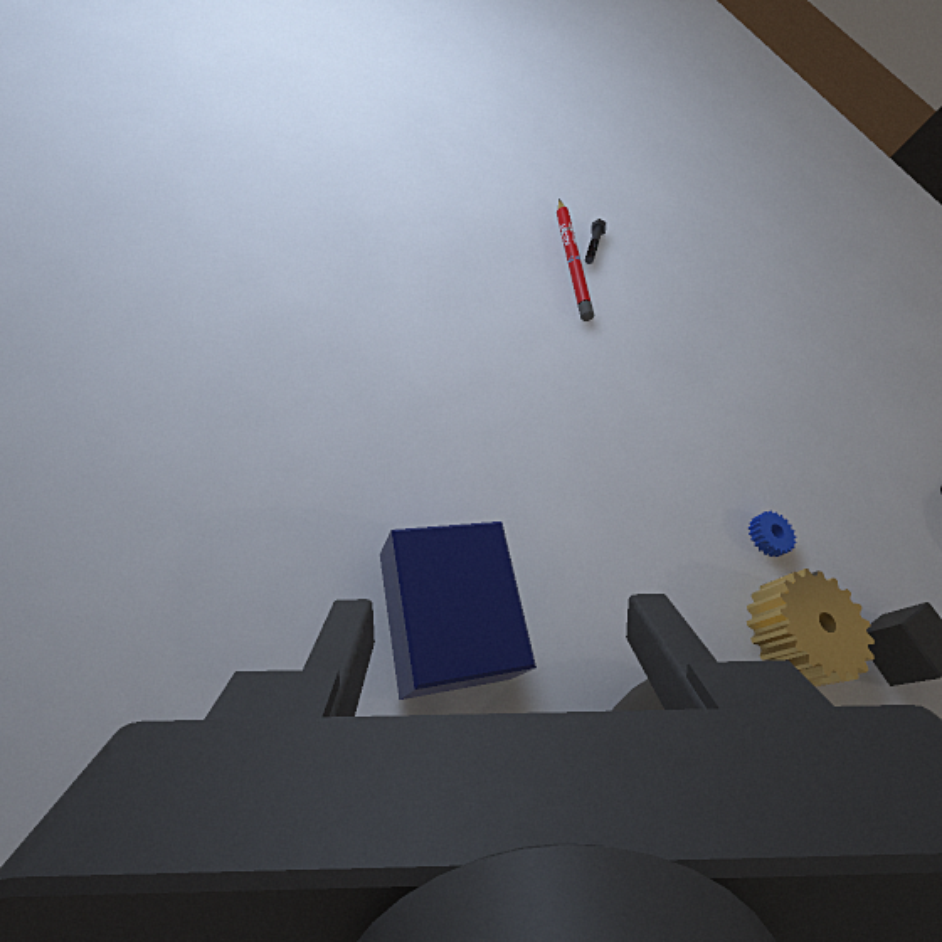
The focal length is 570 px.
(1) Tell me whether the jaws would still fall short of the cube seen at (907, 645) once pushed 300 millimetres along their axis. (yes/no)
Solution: No.
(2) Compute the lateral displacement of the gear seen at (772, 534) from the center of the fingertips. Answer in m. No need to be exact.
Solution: Right: 0.16 metres.
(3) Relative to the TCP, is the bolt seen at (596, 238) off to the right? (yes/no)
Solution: Yes.
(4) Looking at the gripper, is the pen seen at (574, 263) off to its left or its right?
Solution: Right.
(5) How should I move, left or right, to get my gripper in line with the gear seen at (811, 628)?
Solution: Right.
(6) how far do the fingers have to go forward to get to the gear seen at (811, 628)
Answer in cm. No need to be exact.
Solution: 10 centimetres.
